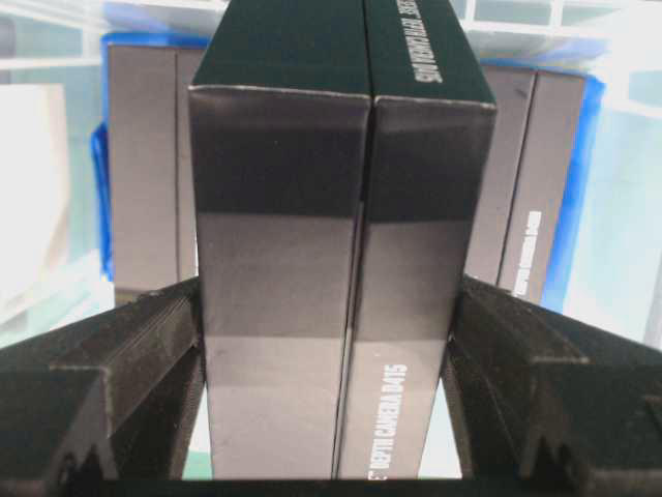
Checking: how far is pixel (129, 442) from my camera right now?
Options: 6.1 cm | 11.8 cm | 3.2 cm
11.8 cm
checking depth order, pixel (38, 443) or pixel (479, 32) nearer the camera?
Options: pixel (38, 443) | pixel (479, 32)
pixel (38, 443)
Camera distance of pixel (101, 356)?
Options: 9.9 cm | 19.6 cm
9.9 cm
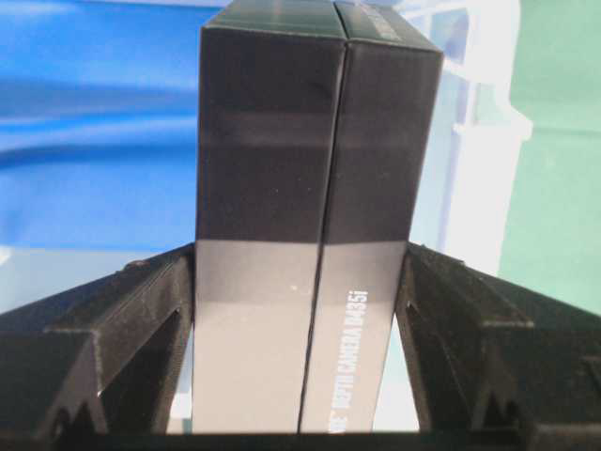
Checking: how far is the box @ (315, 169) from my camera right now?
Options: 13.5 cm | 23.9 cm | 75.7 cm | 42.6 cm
13.5 cm
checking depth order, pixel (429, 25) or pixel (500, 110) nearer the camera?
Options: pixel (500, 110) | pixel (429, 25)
pixel (500, 110)
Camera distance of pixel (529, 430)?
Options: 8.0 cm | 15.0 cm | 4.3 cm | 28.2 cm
8.0 cm
